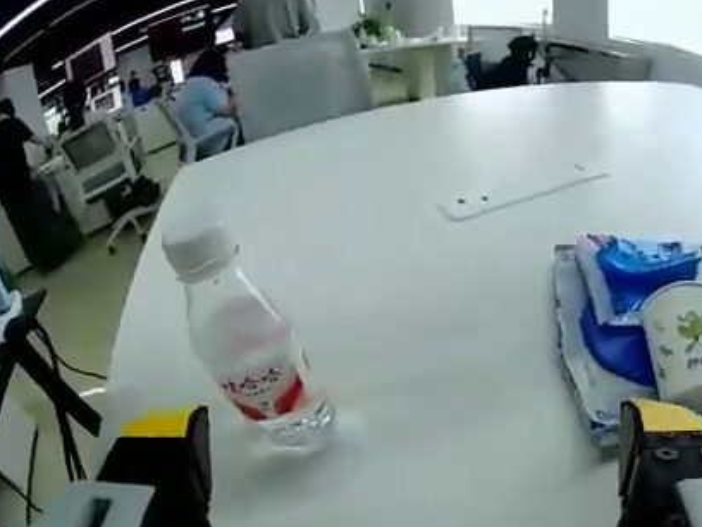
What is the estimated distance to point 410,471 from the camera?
211 millimetres

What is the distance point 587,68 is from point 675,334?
8.696ft

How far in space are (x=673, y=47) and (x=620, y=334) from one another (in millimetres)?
2577

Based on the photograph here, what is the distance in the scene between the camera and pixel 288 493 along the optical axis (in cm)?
21.2

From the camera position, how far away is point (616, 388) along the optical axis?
0.205m

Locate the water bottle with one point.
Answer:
(245, 359)

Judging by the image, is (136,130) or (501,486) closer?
(501,486)

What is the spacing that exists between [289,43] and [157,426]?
47.41 inches

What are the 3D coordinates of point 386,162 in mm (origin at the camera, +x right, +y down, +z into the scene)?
(58, -172, 607)

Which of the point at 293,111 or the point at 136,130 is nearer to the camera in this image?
the point at 293,111

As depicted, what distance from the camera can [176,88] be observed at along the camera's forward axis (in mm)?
2048

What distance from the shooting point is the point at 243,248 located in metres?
0.470

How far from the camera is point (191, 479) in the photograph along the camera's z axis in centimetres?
7.4

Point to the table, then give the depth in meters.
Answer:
(420,262), 0.377 meters

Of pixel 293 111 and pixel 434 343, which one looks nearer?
pixel 434 343

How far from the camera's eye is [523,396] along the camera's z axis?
232 mm

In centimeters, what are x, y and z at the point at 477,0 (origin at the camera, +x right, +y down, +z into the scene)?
(125.8, -284.9, 301.4)

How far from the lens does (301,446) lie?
0.745ft

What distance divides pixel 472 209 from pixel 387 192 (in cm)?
13.1
